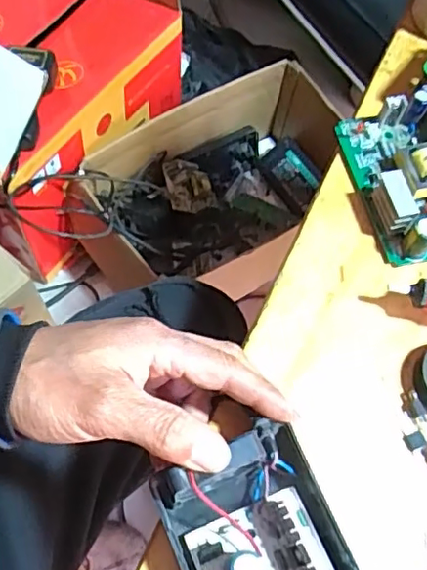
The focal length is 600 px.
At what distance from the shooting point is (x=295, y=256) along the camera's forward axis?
0.41m

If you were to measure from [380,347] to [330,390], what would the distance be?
4.5 cm

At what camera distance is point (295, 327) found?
0.38 m

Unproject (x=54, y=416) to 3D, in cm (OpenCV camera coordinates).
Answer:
(-7.5, 6.2, 27.6)

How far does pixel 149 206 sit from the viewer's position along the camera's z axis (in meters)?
0.93

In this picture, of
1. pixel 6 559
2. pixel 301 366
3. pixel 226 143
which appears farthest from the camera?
pixel 226 143

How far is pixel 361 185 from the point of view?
0.44 metres

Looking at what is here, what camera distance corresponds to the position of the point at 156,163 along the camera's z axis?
94.3 centimetres

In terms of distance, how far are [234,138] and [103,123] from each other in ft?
0.81

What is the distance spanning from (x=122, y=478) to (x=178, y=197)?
0.55 m

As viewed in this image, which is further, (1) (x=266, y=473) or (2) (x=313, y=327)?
(2) (x=313, y=327)

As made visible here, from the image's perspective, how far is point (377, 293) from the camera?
40.2 cm

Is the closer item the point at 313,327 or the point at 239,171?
the point at 313,327

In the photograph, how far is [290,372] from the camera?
370 millimetres

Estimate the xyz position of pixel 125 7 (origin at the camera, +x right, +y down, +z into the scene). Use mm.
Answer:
(-130, -410, 904)

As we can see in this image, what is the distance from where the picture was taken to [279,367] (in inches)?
14.64

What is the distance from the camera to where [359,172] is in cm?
43.8

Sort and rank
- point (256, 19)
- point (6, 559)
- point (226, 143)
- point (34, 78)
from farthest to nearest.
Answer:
point (256, 19)
point (226, 143)
point (34, 78)
point (6, 559)

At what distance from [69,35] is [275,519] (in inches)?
31.73

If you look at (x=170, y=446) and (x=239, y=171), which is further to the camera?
(x=239, y=171)

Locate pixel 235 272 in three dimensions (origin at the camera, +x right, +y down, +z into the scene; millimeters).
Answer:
(30, -17, 804)

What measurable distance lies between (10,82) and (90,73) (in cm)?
14.3

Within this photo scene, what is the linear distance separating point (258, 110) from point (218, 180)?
0.432 ft
